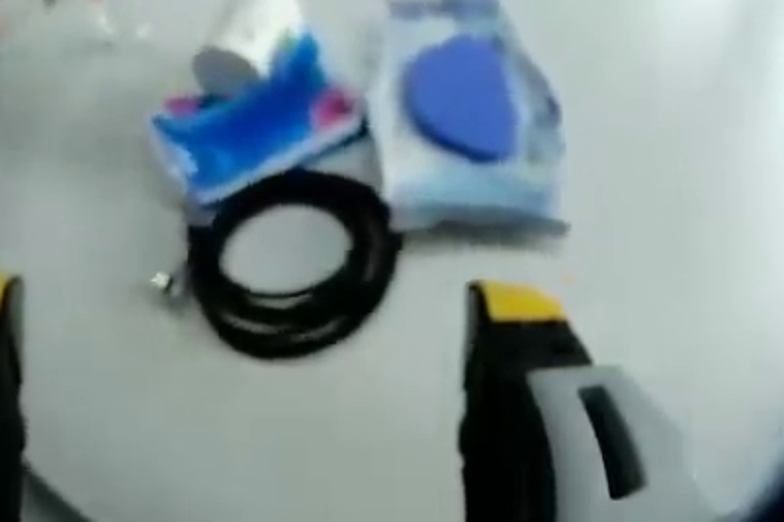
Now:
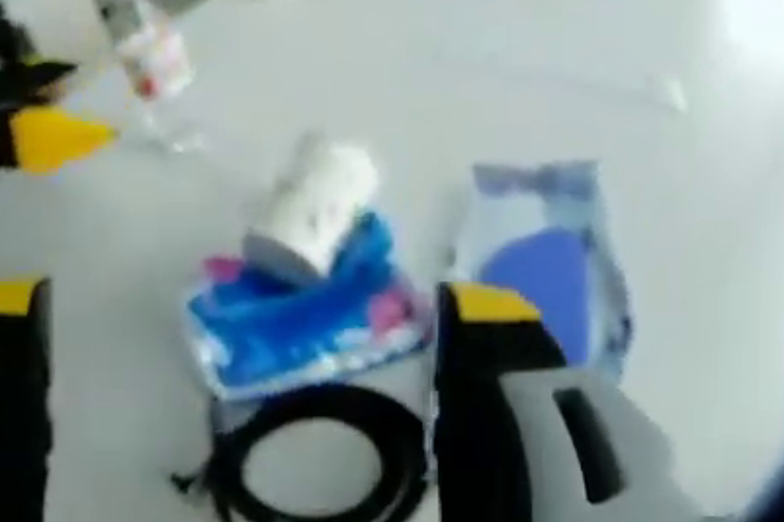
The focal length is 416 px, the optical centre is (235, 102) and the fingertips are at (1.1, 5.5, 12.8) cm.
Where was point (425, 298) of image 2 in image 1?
[358, 95]
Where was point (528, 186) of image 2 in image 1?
[439, 11]
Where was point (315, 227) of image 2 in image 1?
[252, 38]
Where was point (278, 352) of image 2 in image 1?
[238, 154]
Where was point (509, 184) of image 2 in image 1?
[420, 10]
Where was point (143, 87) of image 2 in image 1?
out of view
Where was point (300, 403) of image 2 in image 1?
[264, 193]
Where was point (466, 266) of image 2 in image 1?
[390, 70]
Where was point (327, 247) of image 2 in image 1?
[264, 52]
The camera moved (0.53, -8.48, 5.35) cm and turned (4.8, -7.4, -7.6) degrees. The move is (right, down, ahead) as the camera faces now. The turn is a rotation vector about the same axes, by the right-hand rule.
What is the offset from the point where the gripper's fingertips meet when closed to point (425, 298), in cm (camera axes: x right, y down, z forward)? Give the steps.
Same point in image 1: (358, 95)
Lens distortion: too large to triangulate
Estimated depth ≈ 20.8 cm
Right of the camera ≈ 11.2 cm
Down from the camera ≈ 11.6 cm
Offset = (right, down, depth) - fingertips = (11.2, 11.6, 20.8) - (1.1, 5.5, 12.8) = (10.1, 6.1, 8.0) cm
Between the fingers? no
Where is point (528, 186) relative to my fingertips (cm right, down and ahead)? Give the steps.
Same point in image 1: (439, 11)
Lens distortion: too large to triangulate
Estimated depth ≈ 23.1 cm
Right of the camera ≈ 20.2 cm
Down from the camera ≈ 5.8 cm
Offset = (right, down, depth) - fingertips = (20.2, 5.8, 23.1) - (1.1, 5.5, 12.8) = (19.1, 0.3, 10.3) cm
Between the fingers? no
